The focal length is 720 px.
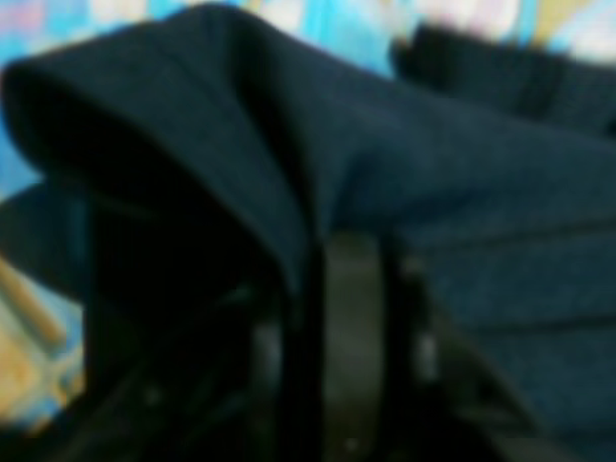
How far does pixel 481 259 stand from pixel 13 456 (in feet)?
0.327

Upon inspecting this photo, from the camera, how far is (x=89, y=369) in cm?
13.6

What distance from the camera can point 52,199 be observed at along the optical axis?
140mm

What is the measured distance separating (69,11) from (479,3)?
9.2cm

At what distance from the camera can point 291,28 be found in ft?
0.540

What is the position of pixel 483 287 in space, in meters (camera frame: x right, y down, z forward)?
(0.036, 0.012, 0.147)

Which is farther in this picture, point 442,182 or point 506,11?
point 506,11

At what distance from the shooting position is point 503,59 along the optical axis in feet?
0.565

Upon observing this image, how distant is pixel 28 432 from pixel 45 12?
0.083 m

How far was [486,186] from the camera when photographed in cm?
14.8

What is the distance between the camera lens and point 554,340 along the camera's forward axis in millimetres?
149

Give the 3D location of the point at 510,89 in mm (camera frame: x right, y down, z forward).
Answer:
(46, -31, 166)

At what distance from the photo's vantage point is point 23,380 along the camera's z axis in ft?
0.452

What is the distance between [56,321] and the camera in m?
0.138

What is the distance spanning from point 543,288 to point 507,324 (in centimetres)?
1.1

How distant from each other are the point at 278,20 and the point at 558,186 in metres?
0.070

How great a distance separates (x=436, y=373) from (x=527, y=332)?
6.7 centimetres

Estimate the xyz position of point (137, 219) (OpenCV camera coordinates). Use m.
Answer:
(-0.030, -0.002, 0.130)

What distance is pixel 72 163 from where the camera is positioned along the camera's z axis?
0.429ft
